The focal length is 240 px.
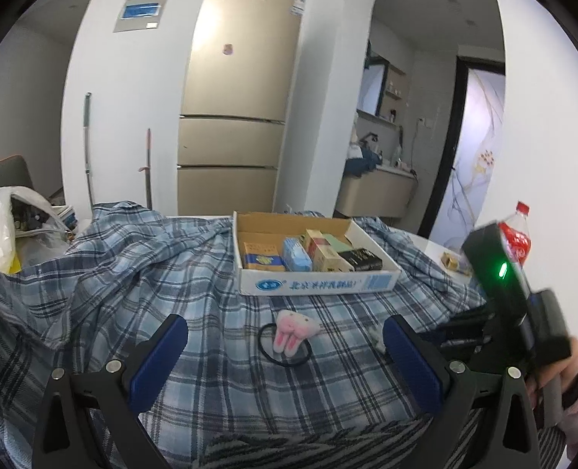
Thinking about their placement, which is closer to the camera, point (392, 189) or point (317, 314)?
point (317, 314)

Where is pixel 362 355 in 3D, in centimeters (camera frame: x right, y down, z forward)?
(8.1, 13.1, 22.4)

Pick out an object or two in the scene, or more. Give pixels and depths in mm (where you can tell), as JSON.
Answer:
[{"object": "red bottle", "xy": [516, 239]}, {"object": "box", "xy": [317, 284], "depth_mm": 298}]

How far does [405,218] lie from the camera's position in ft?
7.03

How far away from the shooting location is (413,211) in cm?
206.5

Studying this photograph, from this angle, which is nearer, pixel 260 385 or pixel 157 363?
pixel 157 363

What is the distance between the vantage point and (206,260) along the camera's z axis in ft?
1.08

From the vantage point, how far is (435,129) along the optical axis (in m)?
1.72

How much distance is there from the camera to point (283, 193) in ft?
5.85

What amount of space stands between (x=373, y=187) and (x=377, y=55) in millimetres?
1347

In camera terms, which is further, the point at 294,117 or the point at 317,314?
the point at 294,117

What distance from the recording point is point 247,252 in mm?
338

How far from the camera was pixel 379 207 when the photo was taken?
1.79 metres

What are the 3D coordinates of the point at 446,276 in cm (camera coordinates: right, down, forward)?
(27.6, 6.9, 34.2)

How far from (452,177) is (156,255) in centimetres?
219.4

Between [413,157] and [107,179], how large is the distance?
8.494 ft

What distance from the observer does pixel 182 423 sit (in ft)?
0.41

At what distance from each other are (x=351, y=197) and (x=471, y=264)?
1578 mm
